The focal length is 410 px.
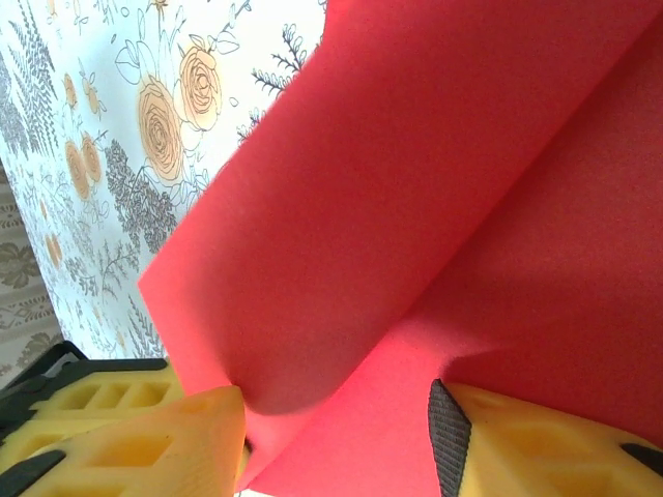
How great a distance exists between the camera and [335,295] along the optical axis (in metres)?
0.08

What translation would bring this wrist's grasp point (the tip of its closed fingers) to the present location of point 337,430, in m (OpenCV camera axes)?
(0.000, 0.012, 0.012)

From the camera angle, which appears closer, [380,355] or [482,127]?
[482,127]

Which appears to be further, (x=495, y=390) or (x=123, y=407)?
(x=123, y=407)

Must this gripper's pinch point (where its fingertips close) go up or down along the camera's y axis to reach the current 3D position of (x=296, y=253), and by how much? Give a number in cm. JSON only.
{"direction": "up", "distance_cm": 3.5}

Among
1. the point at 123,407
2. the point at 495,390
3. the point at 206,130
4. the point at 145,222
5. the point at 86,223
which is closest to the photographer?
the point at 495,390

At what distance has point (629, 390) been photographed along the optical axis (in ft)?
0.21

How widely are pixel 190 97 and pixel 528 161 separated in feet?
0.39

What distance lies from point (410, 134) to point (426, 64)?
0.41 inches

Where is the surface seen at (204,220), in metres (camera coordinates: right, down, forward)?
(-0.028, -0.006, 0.086)

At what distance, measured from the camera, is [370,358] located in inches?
3.56

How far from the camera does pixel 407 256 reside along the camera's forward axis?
0.07 meters

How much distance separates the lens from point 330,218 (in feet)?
0.24

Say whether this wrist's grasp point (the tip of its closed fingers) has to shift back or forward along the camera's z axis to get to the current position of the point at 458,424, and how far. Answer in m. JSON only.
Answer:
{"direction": "back", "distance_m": 0.019}

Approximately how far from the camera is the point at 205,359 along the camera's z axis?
98 millimetres

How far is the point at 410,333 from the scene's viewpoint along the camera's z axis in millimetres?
82

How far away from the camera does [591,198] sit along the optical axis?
6.0 cm

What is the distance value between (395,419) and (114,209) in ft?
0.69

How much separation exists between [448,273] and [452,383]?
0.092 feet

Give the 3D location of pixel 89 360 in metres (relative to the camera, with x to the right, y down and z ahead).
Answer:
(-0.086, 0.039, 0.140)

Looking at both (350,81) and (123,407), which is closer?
(350,81)

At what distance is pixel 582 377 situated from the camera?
0.07 meters

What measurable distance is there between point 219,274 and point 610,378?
0.247ft

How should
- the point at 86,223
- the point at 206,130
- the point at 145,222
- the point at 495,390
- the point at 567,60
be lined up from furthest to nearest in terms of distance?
the point at 86,223 → the point at 145,222 → the point at 206,130 → the point at 495,390 → the point at 567,60

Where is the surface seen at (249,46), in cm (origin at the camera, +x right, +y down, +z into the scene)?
(-2.3, -5.5, 11.0)

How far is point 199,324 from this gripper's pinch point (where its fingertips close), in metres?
0.04

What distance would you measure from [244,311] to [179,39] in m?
0.10
